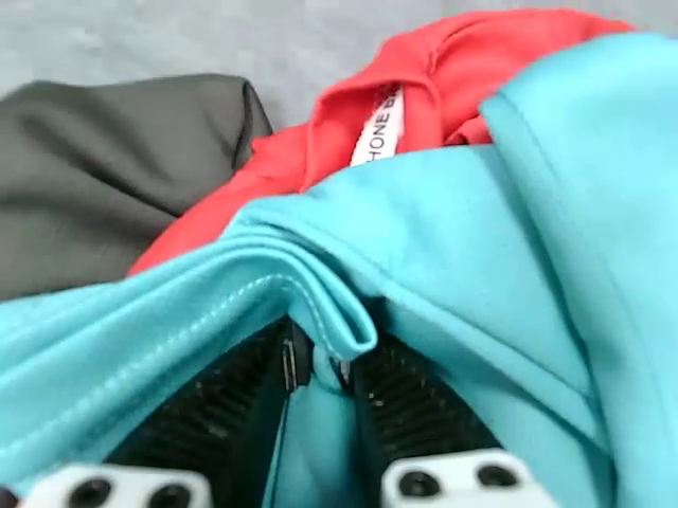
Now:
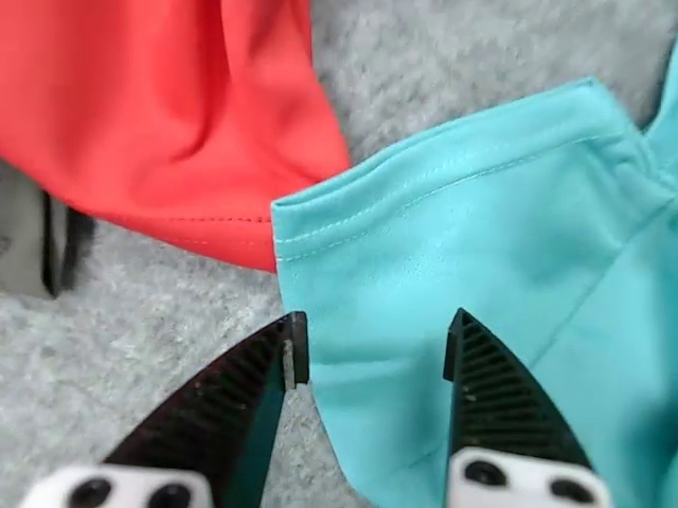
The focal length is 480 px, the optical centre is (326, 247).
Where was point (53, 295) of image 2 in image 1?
out of view
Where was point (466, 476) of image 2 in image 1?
on the gripper
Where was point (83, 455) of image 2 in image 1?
out of view
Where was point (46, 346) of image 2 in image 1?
out of view
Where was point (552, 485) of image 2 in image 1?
on the gripper
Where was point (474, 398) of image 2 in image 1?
on the gripper
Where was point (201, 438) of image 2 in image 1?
on the gripper
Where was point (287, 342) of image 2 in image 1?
on the gripper
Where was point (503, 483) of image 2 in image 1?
on the gripper
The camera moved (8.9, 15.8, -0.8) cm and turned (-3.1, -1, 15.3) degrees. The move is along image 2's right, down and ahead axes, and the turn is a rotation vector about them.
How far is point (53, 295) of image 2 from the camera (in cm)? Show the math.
Same point in image 1: out of view, so can't triangulate
Depth ≈ 13.9 cm
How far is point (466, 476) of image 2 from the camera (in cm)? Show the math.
Same point in image 1: it moves with the camera, so can't triangulate
Depth ≈ 7.4 cm
